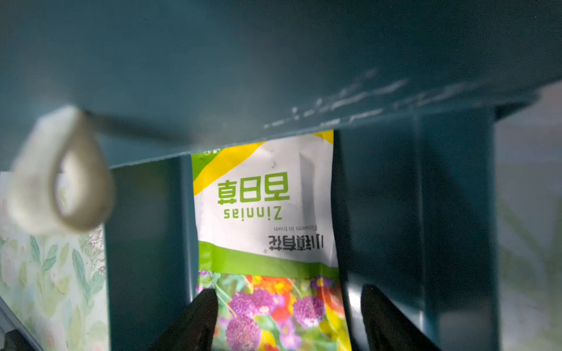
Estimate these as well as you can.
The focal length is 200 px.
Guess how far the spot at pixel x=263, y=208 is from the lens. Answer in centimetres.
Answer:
13.4 centimetres
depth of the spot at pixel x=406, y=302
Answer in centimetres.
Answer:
11.4 centimetres
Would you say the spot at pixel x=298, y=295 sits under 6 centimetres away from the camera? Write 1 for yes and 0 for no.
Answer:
0
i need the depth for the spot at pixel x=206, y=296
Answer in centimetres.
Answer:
8.5 centimetres
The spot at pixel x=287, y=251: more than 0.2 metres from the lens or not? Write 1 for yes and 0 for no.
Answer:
0
